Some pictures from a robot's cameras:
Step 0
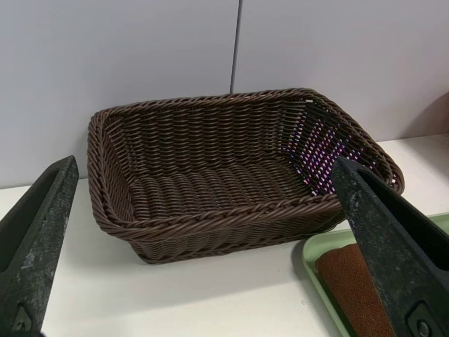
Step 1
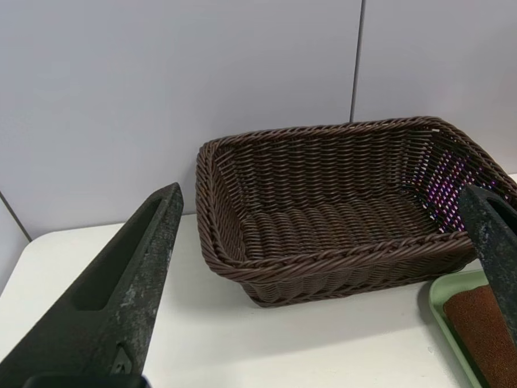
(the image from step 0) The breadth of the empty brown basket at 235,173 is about 7.5 inches.
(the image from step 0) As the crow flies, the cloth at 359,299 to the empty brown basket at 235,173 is 8.7 inches.
